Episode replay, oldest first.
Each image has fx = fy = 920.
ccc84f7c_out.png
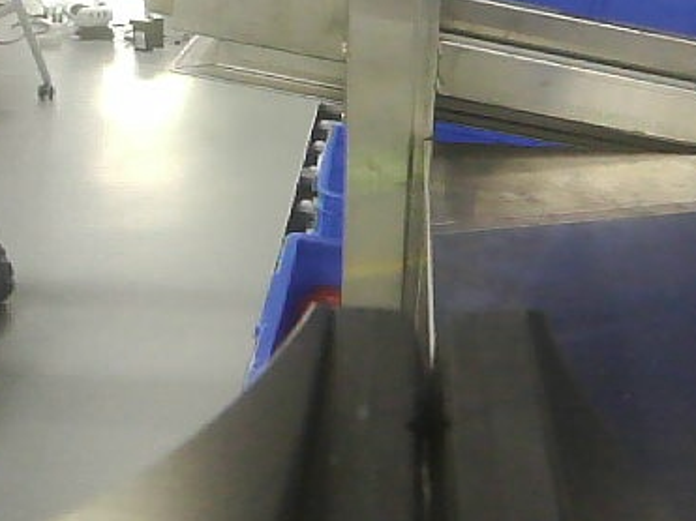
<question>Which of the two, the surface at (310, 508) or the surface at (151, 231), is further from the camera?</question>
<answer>The surface at (151, 231).</answer>
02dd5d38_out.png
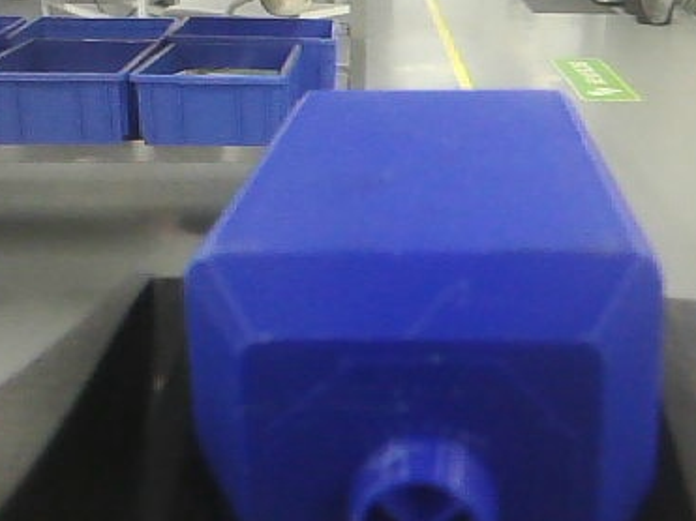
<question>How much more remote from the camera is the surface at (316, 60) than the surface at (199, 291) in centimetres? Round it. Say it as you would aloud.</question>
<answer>Two hundred thirty-two centimetres.</answer>
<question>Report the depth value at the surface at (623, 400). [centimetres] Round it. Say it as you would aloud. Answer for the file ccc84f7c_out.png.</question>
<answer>Thirty-seven centimetres.</answer>
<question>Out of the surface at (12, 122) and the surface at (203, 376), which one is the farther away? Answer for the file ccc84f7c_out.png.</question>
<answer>The surface at (12, 122).</answer>
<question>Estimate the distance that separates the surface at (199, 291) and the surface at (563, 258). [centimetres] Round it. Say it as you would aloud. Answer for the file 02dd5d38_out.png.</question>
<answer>Three centimetres.</answer>
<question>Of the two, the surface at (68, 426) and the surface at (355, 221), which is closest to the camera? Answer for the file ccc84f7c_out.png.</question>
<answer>The surface at (355, 221).</answer>
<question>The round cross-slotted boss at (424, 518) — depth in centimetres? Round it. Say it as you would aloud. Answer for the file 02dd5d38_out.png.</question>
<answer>Eight centimetres.</answer>
